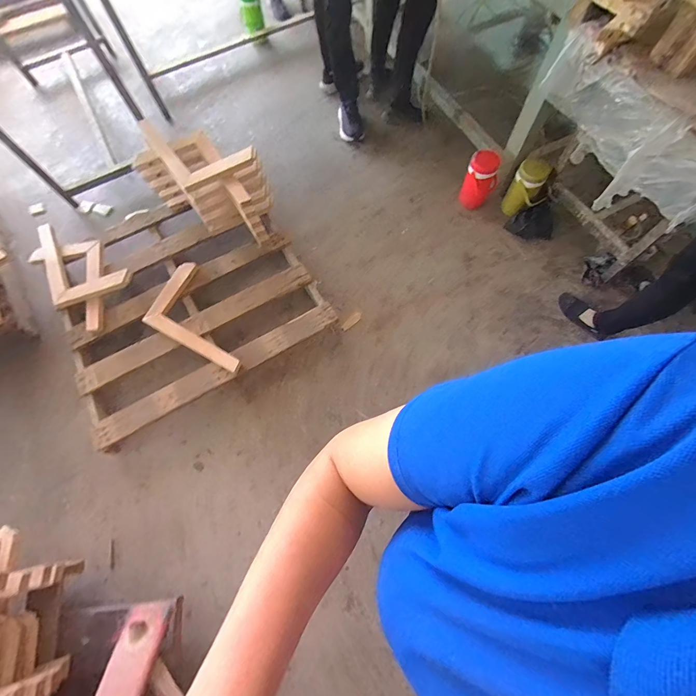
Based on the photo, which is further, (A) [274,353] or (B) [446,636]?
(A) [274,353]

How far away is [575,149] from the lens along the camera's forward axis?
1.20 metres

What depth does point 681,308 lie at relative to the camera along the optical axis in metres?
1.23

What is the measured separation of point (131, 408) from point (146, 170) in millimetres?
906

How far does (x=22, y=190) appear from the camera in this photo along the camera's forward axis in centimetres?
168.3

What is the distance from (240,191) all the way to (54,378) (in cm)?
110.4

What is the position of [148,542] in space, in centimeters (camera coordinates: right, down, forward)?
(-66.9, 65.1, 114.1)

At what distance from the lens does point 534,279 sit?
149.1cm

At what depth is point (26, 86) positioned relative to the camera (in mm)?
1839

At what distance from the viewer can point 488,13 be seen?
1.65 metres

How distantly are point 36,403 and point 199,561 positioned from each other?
0.95 meters

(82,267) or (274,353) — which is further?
(82,267)

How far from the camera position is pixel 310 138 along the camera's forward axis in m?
1.67

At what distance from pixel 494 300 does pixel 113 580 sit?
1.75m

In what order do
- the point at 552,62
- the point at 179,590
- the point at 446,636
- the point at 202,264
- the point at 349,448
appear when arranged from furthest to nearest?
the point at 202,264 → the point at 179,590 → the point at 552,62 → the point at 349,448 → the point at 446,636

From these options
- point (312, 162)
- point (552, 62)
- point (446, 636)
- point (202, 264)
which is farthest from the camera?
point (312, 162)

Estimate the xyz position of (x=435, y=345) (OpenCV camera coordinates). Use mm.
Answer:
(365, -12, 1426)

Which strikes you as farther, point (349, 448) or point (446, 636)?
point (349, 448)

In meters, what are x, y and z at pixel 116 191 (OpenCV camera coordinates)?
(-1.139, -0.771, 1.681)

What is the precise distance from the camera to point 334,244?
1.53 m

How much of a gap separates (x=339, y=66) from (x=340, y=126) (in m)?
0.23

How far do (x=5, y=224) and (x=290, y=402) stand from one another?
1.67 m

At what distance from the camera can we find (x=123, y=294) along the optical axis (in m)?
1.37
